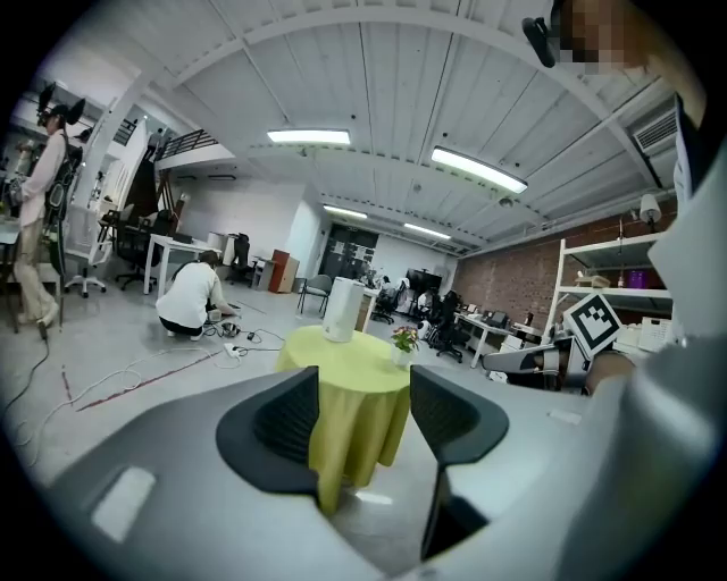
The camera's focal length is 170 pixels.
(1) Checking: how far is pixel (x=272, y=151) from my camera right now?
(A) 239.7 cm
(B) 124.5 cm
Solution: (A) 239.7 cm
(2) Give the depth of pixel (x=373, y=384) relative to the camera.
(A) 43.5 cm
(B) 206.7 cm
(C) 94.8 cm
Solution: (A) 43.5 cm
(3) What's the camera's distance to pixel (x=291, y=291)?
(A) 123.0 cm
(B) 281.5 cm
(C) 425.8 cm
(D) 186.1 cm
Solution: (C) 425.8 cm
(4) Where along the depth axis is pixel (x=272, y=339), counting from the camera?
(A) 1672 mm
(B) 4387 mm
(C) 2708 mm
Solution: (A) 1672 mm
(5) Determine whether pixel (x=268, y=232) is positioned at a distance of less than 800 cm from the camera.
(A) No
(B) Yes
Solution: (B) Yes
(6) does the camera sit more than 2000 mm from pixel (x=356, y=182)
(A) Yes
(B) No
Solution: (A) Yes
